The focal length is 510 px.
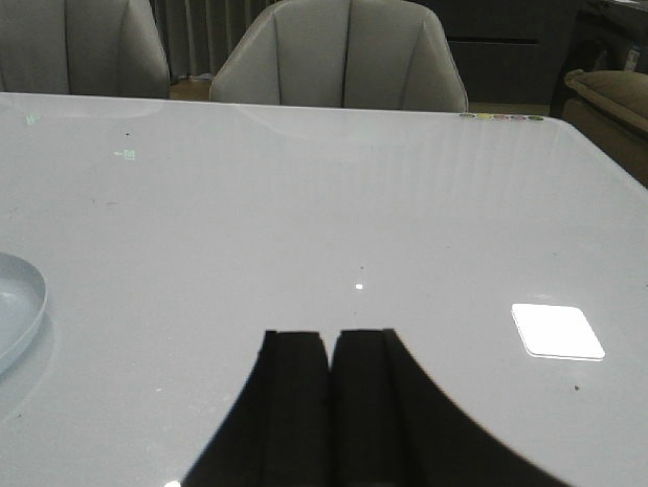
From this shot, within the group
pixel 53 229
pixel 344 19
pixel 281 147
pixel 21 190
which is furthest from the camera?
pixel 344 19

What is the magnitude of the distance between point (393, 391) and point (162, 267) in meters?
0.384

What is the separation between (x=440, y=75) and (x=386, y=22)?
0.157 m

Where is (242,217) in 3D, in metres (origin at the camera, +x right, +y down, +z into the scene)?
(-0.084, -0.027, 0.527)

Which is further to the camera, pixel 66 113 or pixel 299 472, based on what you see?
pixel 66 113

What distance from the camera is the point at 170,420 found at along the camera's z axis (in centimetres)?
30.7

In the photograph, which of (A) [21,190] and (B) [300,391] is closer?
(B) [300,391]

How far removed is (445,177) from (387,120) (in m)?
0.226

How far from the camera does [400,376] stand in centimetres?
9.1

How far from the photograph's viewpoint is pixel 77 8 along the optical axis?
1.112 meters

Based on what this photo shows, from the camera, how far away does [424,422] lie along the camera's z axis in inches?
3.08

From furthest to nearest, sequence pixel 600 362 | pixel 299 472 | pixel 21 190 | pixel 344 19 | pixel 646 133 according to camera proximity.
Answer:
pixel 646 133 → pixel 344 19 → pixel 21 190 → pixel 600 362 → pixel 299 472

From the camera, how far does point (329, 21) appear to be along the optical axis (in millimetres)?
1008

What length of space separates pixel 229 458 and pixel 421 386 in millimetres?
34

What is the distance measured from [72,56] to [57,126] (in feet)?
1.636

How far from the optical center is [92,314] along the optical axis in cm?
38.7

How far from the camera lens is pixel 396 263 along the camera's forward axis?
462 mm

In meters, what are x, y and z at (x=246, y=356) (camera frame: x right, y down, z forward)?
(-0.053, 0.077, 0.355)

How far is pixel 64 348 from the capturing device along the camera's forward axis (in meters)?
0.355

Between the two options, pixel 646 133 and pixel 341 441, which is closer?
pixel 341 441

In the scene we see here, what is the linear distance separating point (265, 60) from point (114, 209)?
57.3cm

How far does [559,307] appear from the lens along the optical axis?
415 mm

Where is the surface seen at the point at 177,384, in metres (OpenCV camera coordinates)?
(-0.093, 0.090, 0.331)
